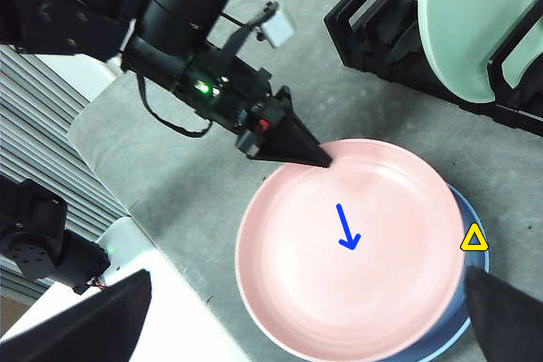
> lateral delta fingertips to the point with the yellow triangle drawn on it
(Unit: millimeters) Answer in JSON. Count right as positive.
{"right_mm": 144}
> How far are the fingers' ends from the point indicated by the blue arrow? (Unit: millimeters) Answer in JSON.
{"answer_mm": 265}
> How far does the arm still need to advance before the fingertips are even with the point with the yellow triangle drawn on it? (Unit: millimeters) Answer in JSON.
{"answer_mm": 221}
